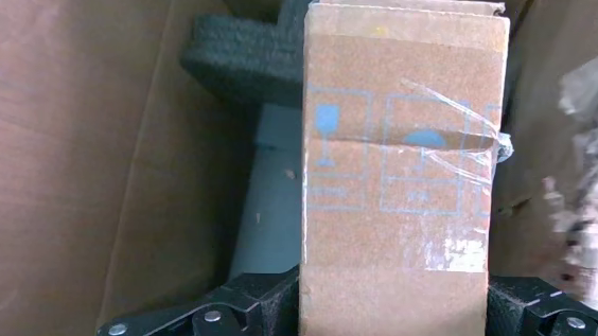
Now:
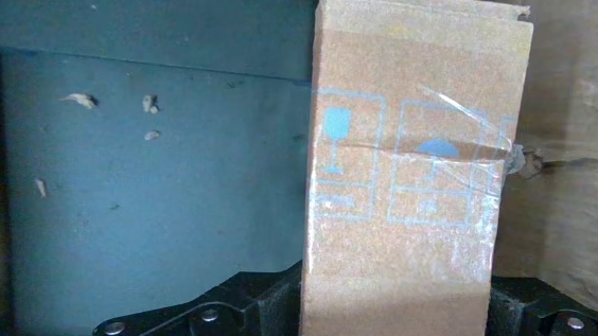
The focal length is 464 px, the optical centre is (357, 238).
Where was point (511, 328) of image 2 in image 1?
on the gripper
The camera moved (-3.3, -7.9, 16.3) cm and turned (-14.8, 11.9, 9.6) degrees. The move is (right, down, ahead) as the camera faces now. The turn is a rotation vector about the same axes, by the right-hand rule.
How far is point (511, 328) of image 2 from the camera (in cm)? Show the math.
Same point in image 1: it moves with the camera, so can't triangulate
Depth by eye ≈ 12.6 cm
